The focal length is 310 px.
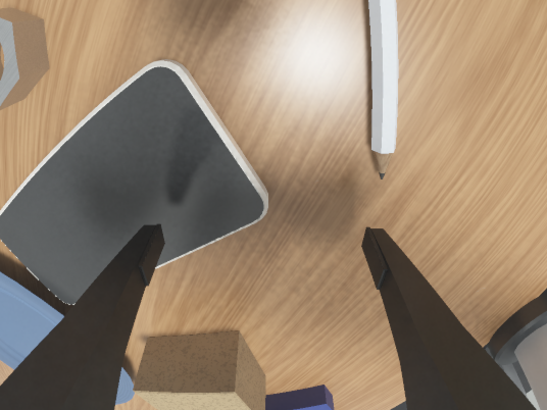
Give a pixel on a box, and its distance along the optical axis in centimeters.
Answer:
(203,379), 15.7 centimeters

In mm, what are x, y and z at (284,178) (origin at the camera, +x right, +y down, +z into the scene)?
(4, -11, 128)

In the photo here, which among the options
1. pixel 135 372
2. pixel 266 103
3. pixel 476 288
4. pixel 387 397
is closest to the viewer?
pixel 266 103

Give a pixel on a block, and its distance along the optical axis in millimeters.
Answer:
[298, 404], 226 millimeters

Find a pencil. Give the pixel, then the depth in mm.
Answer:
[383,57], 92 mm

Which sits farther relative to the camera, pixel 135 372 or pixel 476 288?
pixel 135 372

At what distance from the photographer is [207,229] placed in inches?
5.17

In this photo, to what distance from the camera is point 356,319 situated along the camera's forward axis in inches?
7.15

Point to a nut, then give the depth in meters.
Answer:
(18,56), 0.076 meters

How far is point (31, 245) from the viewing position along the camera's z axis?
0.14 m

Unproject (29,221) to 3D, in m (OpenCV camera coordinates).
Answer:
(-0.132, 0.010, 0.129)

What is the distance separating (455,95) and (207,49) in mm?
101

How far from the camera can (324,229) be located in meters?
0.14

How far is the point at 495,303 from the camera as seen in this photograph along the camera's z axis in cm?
18.6

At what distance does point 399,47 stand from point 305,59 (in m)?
0.04

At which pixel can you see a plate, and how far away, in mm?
(1, 311), 187 mm

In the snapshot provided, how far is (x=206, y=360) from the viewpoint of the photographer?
0.17m

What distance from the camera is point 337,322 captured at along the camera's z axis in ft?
0.60

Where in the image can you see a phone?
(132, 184)

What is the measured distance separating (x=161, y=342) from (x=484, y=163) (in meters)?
0.22

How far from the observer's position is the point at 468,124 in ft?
0.37

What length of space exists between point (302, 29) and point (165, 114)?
58 millimetres

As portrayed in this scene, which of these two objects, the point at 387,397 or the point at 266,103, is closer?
the point at 266,103
